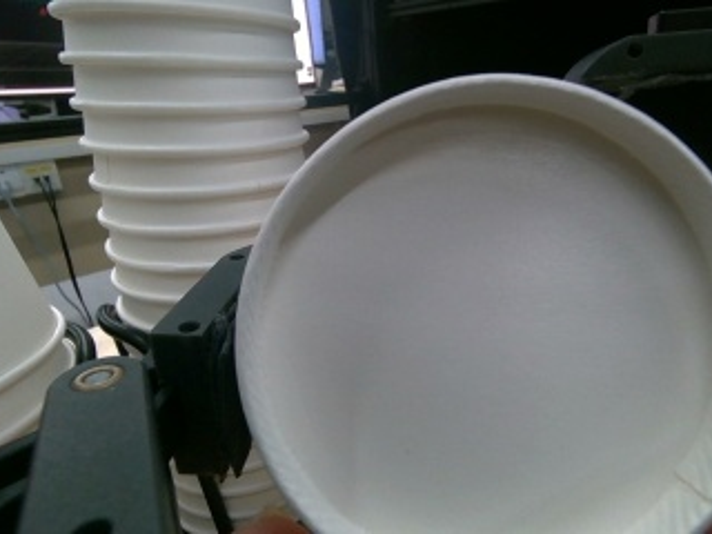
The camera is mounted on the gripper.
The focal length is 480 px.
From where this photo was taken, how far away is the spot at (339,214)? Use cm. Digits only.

8.3

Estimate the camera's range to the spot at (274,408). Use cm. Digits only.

7.8

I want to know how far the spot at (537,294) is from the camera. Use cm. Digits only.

7.8

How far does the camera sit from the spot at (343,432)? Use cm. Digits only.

8.0

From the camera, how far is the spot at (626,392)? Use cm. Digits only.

7.4

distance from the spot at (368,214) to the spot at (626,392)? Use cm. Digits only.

5.1

